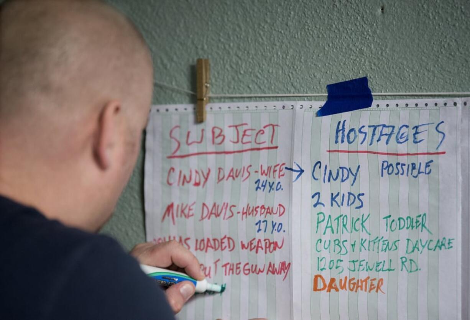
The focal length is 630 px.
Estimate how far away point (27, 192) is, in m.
0.60
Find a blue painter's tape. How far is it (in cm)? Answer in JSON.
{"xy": [347, 97], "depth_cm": 80.1}
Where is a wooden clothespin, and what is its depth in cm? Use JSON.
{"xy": [202, 88], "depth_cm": 85.4}
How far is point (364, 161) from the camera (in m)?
0.79
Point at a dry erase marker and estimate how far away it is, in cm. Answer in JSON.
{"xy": [179, 278], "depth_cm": 82.7}
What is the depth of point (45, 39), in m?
0.60
